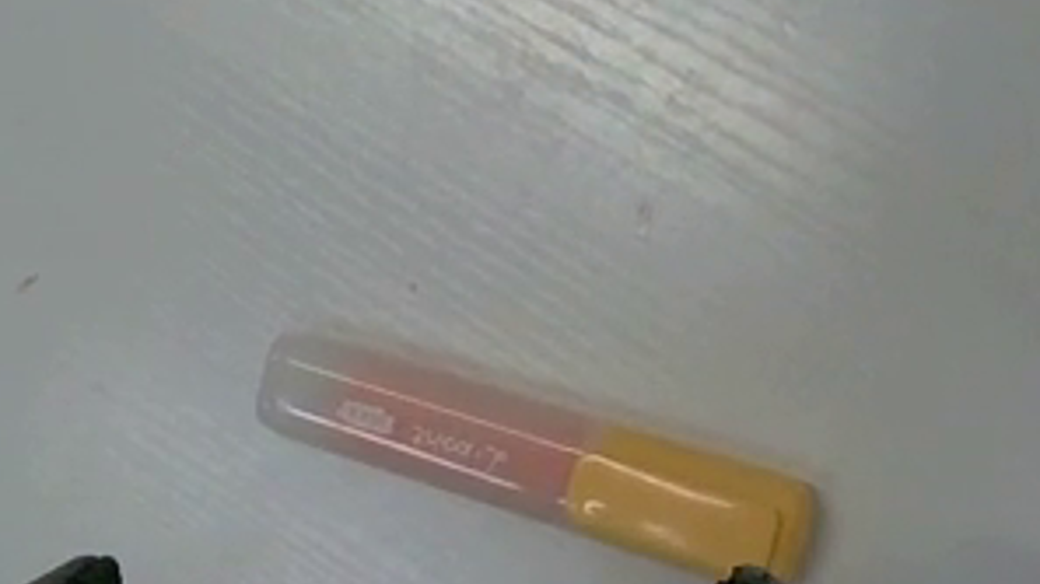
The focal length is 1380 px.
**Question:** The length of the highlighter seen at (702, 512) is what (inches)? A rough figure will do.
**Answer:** End to end, the highlighter seen at (702, 512) spans about 5 in.

